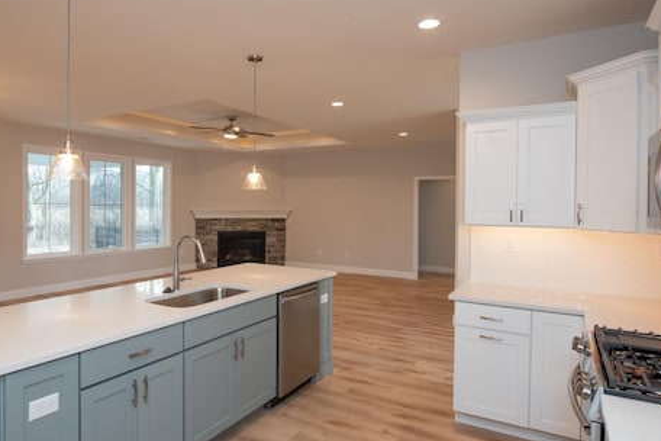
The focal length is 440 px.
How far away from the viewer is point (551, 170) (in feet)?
9.49

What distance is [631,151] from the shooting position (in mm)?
2552

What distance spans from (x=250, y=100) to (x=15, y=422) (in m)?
3.92

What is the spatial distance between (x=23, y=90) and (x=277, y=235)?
620 centimetres

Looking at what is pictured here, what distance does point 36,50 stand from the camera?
122 inches

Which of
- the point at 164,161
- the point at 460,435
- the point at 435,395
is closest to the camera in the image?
the point at 460,435

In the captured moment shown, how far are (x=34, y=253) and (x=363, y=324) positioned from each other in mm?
5106

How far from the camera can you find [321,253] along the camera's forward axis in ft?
31.7

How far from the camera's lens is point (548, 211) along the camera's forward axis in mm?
2910

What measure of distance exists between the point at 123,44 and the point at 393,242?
21.9ft

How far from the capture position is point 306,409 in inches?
127

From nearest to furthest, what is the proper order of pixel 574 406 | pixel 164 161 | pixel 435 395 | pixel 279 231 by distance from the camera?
1. pixel 574 406
2. pixel 435 395
3. pixel 164 161
4. pixel 279 231

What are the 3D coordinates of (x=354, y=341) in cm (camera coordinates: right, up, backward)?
(24, -130, -481)

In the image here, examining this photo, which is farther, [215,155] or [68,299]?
[215,155]

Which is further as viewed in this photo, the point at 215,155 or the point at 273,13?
the point at 215,155

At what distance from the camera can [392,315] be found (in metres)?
5.96

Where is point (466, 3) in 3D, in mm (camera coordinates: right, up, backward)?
(781, 1270, -2607)

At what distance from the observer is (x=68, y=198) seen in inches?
265

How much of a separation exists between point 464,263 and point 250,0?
2479 mm

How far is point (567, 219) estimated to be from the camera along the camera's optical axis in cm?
287

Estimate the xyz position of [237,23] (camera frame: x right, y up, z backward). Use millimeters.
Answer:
(-616, 1285, -2765)

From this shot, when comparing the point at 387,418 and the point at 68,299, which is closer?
the point at 68,299

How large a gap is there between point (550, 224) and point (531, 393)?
1.05 m
